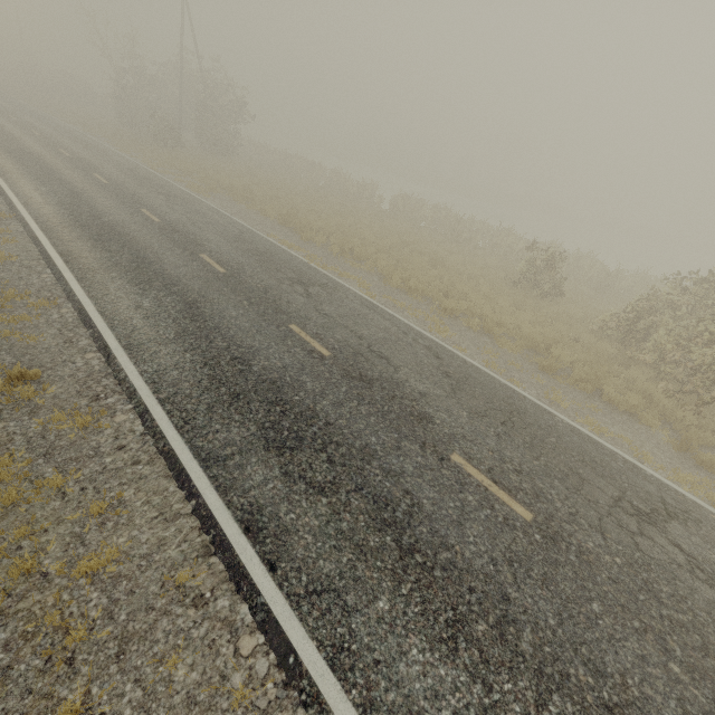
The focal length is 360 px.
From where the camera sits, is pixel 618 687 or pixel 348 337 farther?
pixel 348 337

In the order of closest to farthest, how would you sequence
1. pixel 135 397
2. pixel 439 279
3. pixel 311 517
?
pixel 311 517, pixel 135 397, pixel 439 279

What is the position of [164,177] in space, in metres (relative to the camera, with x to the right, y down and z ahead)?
(-11.33, -10.61, 21.02)

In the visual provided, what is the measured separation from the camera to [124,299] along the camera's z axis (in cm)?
848

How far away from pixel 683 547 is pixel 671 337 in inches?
313

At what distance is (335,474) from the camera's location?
5.50m

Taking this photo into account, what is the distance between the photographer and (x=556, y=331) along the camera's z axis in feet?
43.1

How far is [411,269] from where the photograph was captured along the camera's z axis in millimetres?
15812

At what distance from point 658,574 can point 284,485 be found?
220 inches

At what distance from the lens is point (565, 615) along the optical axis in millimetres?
4422

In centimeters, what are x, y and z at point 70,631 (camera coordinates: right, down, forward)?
(-274, 262, 342)

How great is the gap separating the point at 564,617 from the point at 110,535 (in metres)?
5.64

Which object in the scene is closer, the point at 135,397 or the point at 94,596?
the point at 94,596

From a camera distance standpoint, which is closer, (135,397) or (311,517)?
(311,517)

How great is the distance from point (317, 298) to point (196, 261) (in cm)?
399

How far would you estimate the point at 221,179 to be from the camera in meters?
21.9

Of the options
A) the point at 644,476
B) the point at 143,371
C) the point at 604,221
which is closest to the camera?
the point at 143,371

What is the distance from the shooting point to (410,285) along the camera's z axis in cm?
1352

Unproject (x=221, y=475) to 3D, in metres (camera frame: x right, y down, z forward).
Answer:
(-1.95, 1.70, 5.15)

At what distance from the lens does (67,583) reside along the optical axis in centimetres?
379

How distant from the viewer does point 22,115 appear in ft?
89.0
